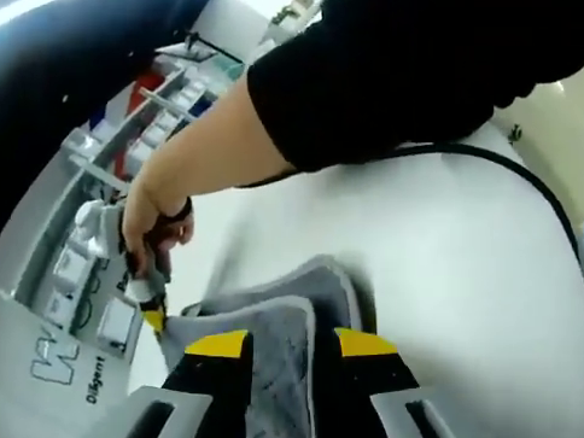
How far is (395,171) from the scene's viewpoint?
17.2 cm

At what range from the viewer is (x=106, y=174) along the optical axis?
1.998m

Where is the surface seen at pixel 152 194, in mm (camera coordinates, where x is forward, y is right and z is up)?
(251, -151, 26)

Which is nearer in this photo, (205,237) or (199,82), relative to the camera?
(205,237)

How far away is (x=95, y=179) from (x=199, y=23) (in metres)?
4.093

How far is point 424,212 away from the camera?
0.137 metres

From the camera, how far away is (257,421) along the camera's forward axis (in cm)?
14.3

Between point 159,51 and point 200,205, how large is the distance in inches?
55.59

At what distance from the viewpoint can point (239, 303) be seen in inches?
9.74

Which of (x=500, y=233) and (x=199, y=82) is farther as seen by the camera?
(x=199, y=82)

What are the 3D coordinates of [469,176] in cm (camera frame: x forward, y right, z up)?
(11.9, 10.0, 2.4)

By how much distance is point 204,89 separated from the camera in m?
3.690

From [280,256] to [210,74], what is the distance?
5.291 m

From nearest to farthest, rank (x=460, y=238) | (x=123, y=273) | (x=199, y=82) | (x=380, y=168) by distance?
(x=460, y=238)
(x=380, y=168)
(x=123, y=273)
(x=199, y=82)

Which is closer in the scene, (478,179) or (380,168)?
(478,179)

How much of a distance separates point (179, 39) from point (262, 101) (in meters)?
5.918

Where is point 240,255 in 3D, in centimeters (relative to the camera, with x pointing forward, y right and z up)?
(32.6, -6.6, -4.7)

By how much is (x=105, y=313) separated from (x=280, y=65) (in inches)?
94.76

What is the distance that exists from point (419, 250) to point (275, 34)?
282.3 centimetres

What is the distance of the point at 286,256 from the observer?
23.5 centimetres

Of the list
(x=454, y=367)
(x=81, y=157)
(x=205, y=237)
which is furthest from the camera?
(x=81, y=157)

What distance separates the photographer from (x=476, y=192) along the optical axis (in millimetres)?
112

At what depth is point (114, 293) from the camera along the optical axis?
212.6cm
